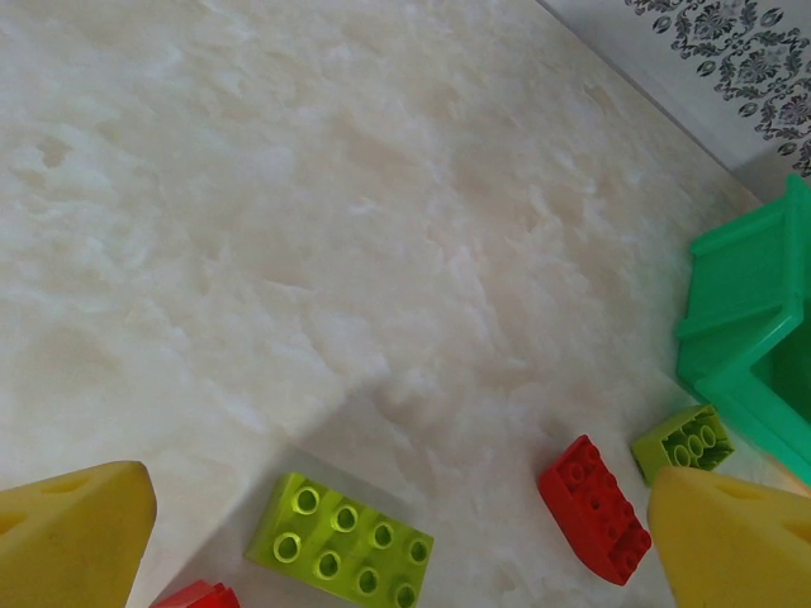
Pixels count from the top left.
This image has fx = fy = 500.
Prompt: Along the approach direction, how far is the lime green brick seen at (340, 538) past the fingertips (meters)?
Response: 0.055 m.

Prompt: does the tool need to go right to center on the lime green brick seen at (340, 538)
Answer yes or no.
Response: No.

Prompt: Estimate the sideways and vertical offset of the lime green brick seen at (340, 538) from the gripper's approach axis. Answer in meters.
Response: Left: 0.022 m, then down: 0.081 m.

